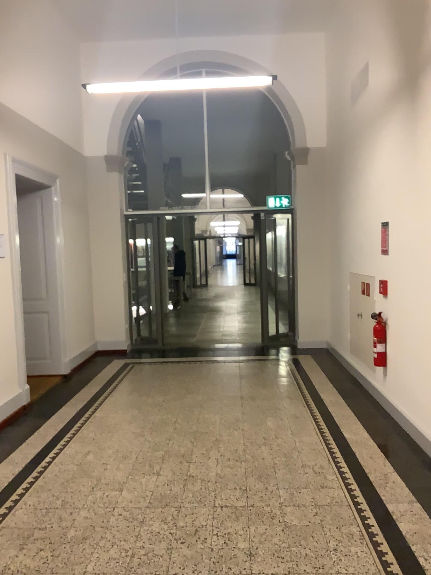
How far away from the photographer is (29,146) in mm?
4883

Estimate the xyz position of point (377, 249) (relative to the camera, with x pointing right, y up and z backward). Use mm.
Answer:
(1545, 303, -4555)

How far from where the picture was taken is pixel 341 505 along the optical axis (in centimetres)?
280

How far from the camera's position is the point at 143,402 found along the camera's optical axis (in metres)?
4.80

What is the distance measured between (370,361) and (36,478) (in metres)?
3.21

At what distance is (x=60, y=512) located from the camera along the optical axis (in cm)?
282

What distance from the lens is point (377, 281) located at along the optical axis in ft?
15.0

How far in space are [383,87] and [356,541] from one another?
11.6 ft

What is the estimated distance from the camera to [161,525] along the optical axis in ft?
8.76

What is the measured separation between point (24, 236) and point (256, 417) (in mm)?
2965

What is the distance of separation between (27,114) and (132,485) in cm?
367

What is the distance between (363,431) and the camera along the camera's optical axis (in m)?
3.91

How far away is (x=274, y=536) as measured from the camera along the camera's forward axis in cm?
254

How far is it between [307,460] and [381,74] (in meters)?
3.27

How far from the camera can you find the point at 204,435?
3910mm

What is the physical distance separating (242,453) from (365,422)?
4.01ft

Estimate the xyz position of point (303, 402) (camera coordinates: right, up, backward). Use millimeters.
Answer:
(865, -1180, -4684)

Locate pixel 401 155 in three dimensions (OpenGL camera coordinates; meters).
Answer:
(1.55, 1.04, -3.97)
